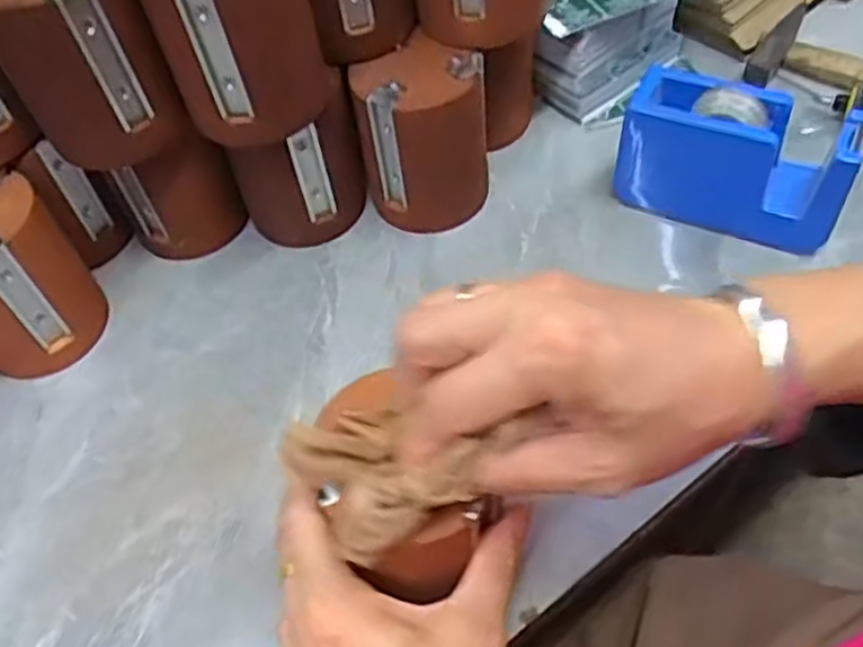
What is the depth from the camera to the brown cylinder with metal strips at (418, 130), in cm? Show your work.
Edge pixels: (417, 28), (428, 233)
Real size across the view ≈ 12.8 cm
Size in the image = sqrt((428 - 417)^2 + (233 - 28)^2) = 205 px
Focal length ≈ 800 px
Distance from the camera = focal length * real size / size in the image = 800 * 12.8 / 205 = 50.0 cm
